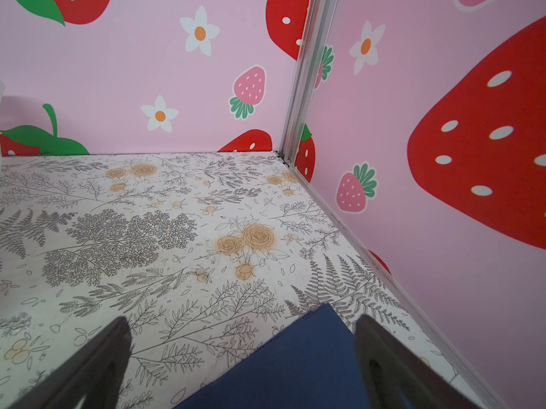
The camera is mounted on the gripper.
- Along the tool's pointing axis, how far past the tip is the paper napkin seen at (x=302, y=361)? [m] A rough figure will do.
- approximately 0.05m
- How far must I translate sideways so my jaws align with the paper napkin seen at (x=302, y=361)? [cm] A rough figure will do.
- 5cm to the right
